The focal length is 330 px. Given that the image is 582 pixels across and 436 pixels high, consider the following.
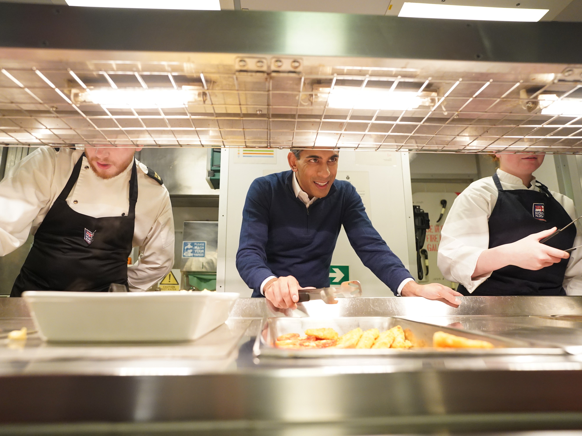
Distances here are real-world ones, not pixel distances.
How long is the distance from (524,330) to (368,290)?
1.46 metres

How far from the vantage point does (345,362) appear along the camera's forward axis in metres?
0.46

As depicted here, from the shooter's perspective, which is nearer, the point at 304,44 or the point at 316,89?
the point at 304,44

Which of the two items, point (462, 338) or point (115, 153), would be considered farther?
point (115, 153)

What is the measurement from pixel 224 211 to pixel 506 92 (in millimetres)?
1704

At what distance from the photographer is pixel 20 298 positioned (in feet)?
3.25

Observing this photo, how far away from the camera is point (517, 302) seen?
1.10 m

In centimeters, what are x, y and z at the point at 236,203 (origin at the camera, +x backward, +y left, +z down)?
(-218, 36, -10)

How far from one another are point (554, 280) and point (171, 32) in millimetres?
1684

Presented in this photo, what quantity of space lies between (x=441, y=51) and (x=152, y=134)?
75cm

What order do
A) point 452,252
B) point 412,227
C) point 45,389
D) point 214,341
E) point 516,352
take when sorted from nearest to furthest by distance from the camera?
point 45,389
point 516,352
point 214,341
point 452,252
point 412,227

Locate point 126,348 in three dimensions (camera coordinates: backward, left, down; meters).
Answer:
(-0.52, 0.26, 0.21)

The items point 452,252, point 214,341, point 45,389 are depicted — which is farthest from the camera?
point 452,252

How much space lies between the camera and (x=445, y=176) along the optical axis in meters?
4.21

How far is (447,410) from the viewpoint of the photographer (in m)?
0.43

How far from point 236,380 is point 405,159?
86.2 inches

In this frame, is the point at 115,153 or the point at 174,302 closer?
the point at 174,302

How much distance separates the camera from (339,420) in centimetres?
43

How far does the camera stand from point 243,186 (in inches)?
86.7

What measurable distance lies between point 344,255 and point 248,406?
1.84 metres

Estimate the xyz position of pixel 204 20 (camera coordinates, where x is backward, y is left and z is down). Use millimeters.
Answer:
(-623, 164, -375)

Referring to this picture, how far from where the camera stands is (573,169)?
1927 mm

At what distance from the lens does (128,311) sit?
1.74 ft
